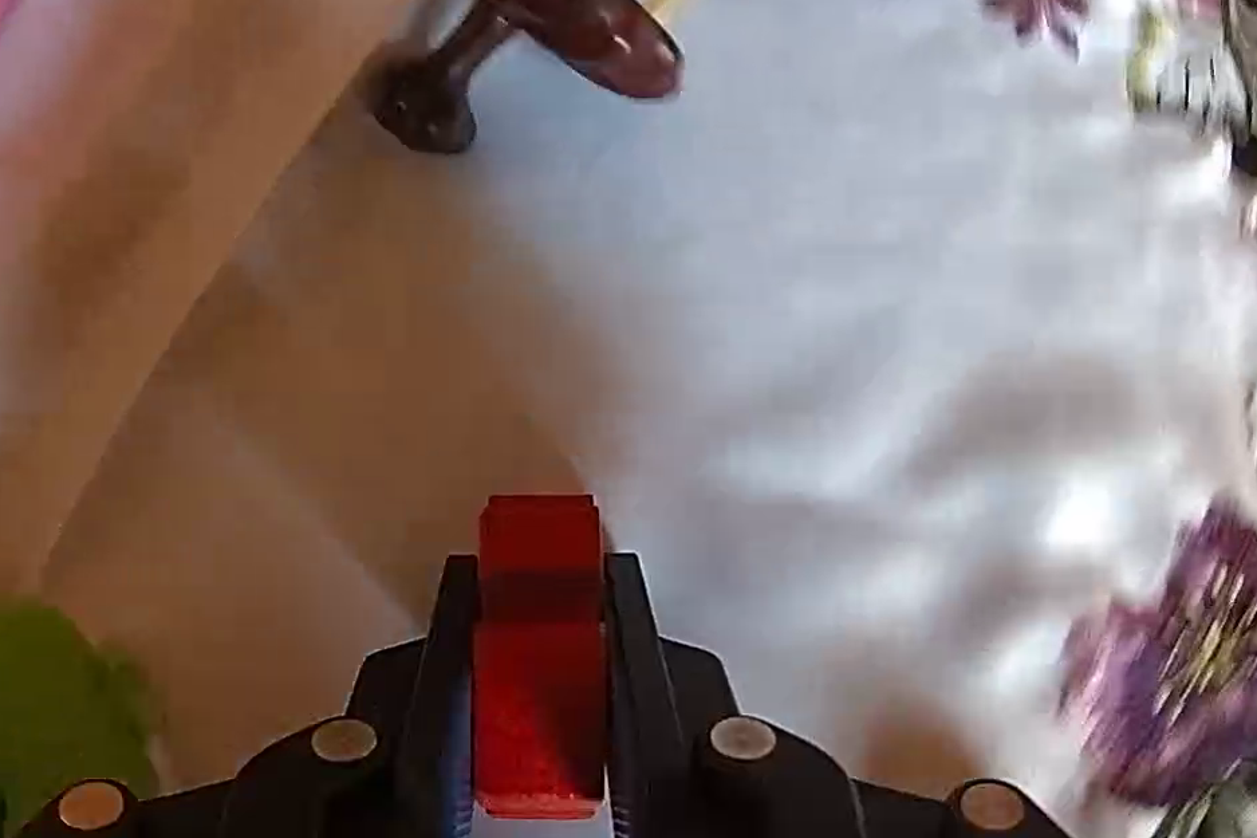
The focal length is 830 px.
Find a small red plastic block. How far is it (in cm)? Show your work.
Position in the image: (540, 663)
Edge pixels: (472, 657), (609, 657)
Span in pixels = 609 - 472 = 137 px
Real span ≈ 1.7 cm
Depth = focal length * real span / span in pixels = 830 * 1.7 / 137 = 10.3 cm
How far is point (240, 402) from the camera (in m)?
0.140
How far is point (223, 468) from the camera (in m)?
0.136
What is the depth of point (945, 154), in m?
0.147
